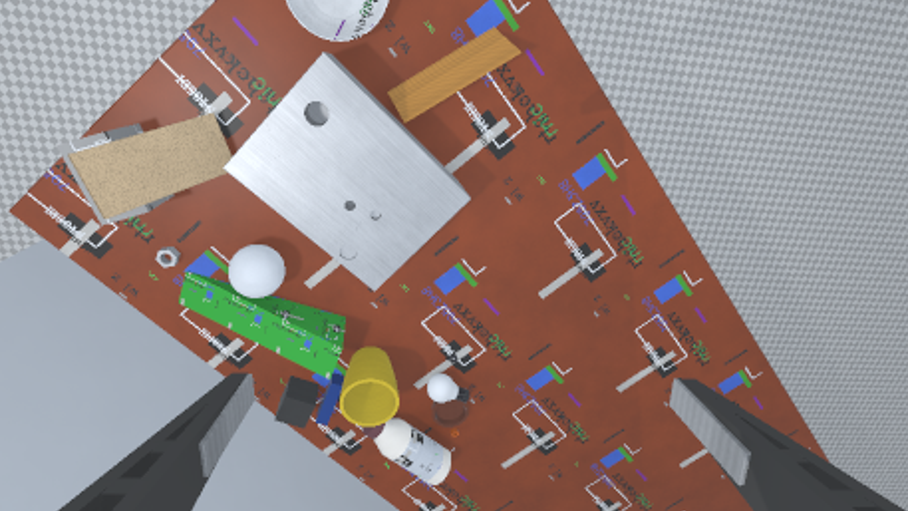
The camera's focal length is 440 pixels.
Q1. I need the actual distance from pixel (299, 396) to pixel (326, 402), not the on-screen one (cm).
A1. 3.9 centimeters

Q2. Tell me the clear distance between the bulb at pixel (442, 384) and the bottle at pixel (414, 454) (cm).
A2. 5.2 centimeters

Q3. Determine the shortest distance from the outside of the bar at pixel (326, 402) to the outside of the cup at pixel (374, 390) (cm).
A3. 0.9 centimeters

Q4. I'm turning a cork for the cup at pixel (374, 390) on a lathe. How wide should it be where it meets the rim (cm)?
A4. 5.8 centimeters

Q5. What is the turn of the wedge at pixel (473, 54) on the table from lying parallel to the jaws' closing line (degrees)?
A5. 30°

